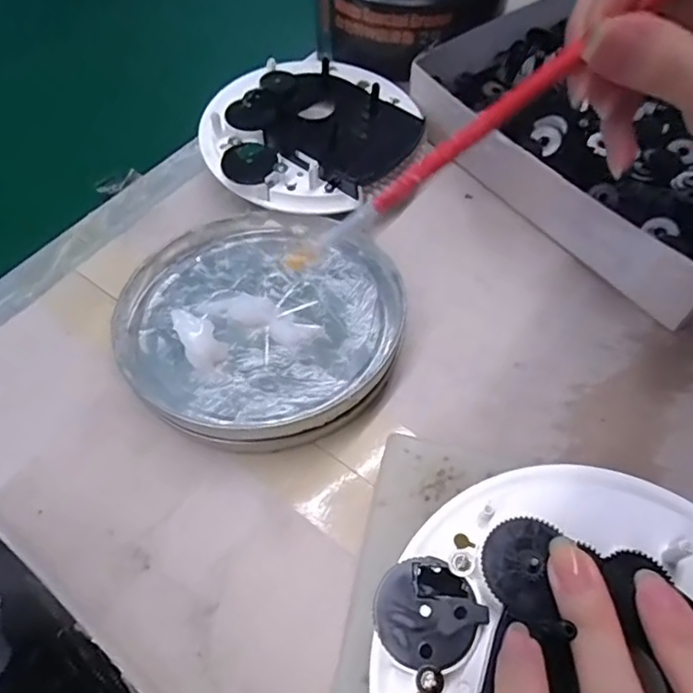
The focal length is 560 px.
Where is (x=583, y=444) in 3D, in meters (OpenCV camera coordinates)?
(0.100, 0.041, 0.234)

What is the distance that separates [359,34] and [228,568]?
31.2cm

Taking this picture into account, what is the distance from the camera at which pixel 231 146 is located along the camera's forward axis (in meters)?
0.295

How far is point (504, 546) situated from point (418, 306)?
0.459ft

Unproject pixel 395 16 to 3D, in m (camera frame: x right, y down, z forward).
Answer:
(0.028, -0.193, 0.324)

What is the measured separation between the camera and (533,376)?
254mm

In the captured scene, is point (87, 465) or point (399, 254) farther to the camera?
point (399, 254)

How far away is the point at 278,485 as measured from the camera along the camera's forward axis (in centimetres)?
22.9

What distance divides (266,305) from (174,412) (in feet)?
0.225

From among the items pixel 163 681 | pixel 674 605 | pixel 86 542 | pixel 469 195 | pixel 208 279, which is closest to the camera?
pixel 674 605

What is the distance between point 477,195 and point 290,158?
10.8 centimetres

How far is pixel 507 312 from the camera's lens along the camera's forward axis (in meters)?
0.273

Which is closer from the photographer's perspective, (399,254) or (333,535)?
(333,535)

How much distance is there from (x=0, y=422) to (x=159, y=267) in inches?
3.96

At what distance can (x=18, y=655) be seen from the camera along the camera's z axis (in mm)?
177

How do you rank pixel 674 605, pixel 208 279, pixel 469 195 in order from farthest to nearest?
pixel 469 195 → pixel 208 279 → pixel 674 605

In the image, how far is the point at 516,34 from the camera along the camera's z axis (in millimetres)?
362

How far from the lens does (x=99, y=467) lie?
0.232 meters

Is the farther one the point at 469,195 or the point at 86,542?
the point at 469,195

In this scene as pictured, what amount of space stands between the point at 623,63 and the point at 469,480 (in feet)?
0.448

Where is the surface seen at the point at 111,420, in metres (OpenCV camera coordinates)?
(-0.102, 0.032, 0.241)

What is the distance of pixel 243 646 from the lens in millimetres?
197

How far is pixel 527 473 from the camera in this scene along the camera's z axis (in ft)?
0.619
